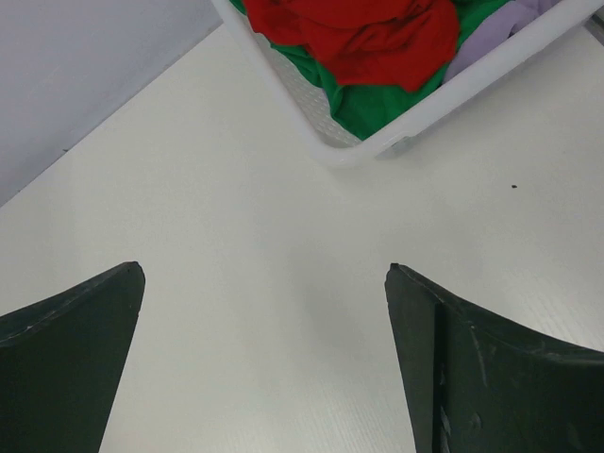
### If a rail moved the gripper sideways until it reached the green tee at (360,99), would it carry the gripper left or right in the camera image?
right

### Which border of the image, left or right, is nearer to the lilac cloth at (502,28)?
right

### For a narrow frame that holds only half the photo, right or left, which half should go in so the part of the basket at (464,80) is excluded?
left

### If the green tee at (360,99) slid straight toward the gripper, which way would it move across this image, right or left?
left

